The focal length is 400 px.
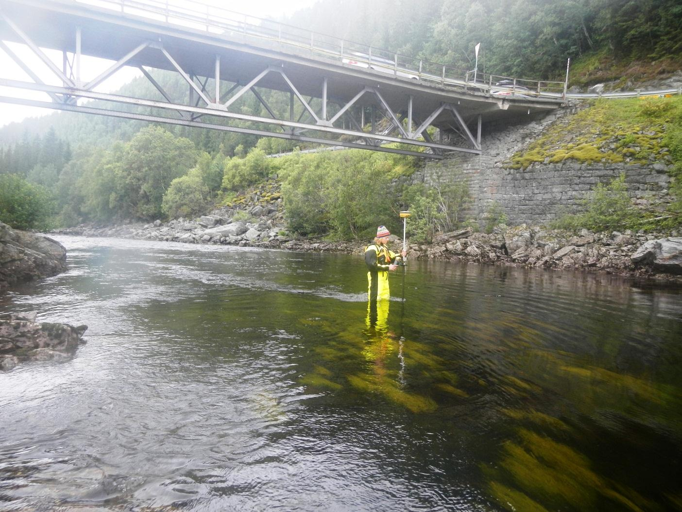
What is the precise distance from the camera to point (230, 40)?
2034 centimetres

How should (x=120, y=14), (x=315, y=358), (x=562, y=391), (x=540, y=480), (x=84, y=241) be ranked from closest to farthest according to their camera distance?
(x=540, y=480) → (x=562, y=391) → (x=315, y=358) → (x=120, y=14) → (x=84, y=241)

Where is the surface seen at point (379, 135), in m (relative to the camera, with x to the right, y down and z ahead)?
(2.39, -7.53, 25.12)

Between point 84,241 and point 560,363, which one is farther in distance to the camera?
point 84,241

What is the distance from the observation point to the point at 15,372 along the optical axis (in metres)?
6.23

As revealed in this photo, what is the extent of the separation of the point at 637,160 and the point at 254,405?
30061 millimetres

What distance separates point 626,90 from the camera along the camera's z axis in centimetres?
3847

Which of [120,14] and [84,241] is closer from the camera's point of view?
[120,14]

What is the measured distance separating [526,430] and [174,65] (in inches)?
863

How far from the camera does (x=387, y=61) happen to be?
86.0 ft

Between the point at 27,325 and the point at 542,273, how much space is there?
22314mm

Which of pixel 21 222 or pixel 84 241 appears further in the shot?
pixel 84 241

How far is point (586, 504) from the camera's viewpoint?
341 centimetres

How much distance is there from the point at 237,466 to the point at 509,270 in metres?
22.6

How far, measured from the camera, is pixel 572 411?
5262mm

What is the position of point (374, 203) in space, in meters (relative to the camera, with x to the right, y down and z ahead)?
(3.20, -5.09, 38.50)

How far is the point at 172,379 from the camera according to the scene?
606cm

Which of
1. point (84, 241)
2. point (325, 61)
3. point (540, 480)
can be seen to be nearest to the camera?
point (540, 480)

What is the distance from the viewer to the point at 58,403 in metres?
5.19

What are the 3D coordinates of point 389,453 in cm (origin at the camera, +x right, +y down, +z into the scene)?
(50, 206, 417)

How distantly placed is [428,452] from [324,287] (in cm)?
1174

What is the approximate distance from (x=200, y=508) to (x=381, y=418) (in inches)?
91.4

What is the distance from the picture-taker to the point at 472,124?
3603cm
